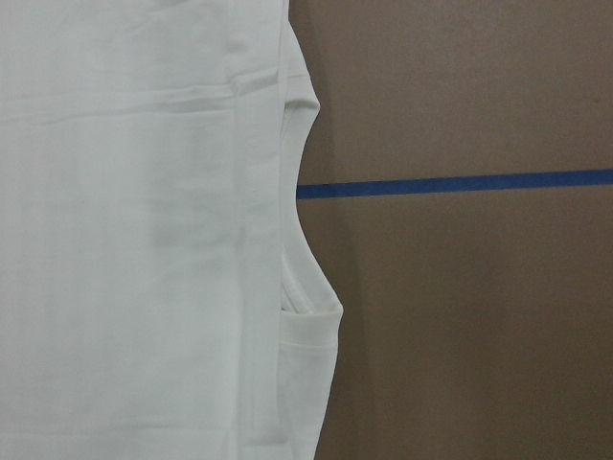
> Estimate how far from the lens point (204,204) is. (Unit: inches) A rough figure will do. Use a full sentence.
Point (204,204) sits 12 inches from the camera.
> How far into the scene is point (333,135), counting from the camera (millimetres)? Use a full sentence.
Along the camera's viewing axis, point (333,135) is 312 millimetres out.
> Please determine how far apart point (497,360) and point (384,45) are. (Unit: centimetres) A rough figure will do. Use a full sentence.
As the crow flies, point (497,360) to point (384,45) is 23 centimetres.
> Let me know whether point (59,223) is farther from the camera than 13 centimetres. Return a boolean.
True
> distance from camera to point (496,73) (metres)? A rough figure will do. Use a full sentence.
In camera coordinates, point (496,73) has a depth of 0.30 metres.
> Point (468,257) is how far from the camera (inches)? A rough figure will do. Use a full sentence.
In this image, the depth of point (468,257) is roughly 11 inches.
